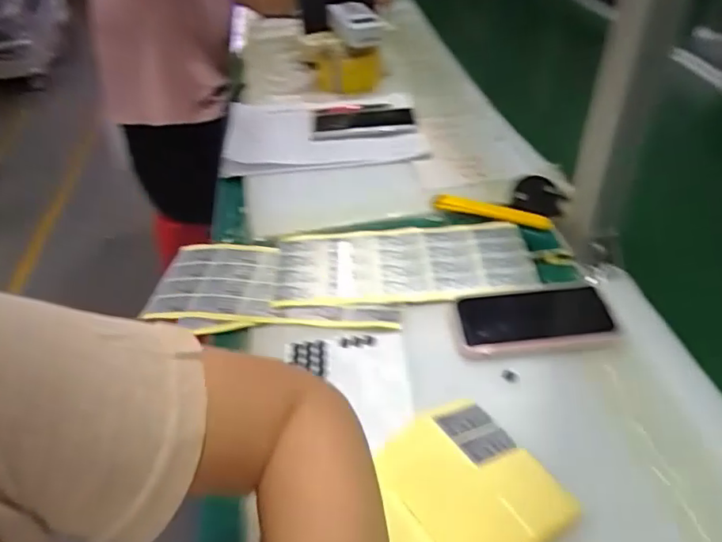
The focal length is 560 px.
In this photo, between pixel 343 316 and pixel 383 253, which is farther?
pixel 383 253

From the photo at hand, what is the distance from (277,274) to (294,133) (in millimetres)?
314

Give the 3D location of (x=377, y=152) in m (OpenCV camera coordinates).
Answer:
(0.023, -0.170, 0.809)

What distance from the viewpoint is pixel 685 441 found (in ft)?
1.388

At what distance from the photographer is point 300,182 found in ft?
2.497

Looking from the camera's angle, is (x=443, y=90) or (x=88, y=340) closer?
(x=88, y=340)

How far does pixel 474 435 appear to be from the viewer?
0.442 metres

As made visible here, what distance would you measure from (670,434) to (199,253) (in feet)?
1.650

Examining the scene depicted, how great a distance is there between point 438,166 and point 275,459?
55.2 cm

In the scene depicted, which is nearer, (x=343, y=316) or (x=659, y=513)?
(x=659, y=513)

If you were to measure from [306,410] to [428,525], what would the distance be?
0.458ft

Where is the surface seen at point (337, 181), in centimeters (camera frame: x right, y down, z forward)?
(-3.1, -12.0, 75.6)

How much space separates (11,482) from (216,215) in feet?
1.787

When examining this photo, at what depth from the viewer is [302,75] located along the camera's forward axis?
1116 mm

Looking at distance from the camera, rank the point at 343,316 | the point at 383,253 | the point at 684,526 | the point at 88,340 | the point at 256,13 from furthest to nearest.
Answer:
the point at 256,13 > the point at 383,253 > the point at 343,316 > the point at 684,526 > the point at 88,340

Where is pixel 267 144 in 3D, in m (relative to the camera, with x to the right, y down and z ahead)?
(-0.138, -0.186, 0.827)

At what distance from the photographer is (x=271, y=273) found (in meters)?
0.626

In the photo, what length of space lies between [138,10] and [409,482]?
1045 millimetres

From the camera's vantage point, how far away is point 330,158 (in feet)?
2.619

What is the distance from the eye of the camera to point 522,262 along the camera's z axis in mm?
615

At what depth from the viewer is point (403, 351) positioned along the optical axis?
51.4 centimetres

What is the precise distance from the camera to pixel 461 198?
0.687 meters

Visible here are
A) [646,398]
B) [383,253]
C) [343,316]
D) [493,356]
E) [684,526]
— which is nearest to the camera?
[684,526]
